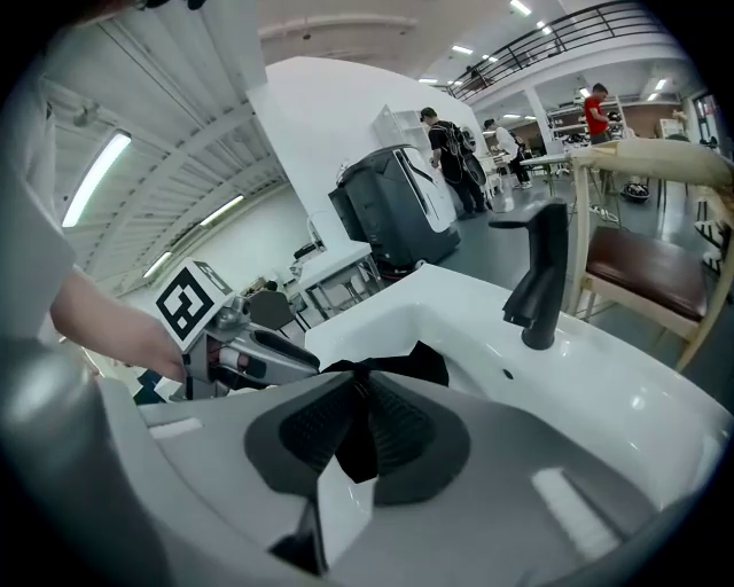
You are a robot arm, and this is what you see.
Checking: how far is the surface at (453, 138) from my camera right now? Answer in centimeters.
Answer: Approx. 159.8 cm
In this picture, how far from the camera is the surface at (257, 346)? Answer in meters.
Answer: Approx. 0.167 m
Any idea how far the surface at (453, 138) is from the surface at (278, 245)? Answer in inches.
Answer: Approx. 173.9 in
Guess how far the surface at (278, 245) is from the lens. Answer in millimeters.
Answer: Approx. 4353 mm
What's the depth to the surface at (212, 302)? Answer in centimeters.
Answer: Approx. 13.8 cm
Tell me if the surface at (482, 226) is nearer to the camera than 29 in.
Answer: Nope
